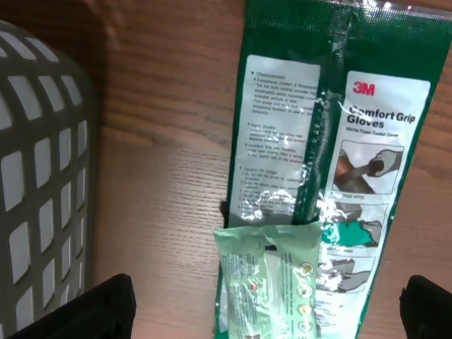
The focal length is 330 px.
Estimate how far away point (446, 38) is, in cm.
22.3
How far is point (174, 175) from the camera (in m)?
0.261
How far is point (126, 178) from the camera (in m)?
0.262
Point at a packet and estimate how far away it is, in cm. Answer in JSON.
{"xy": [342, 56], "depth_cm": 22.4}
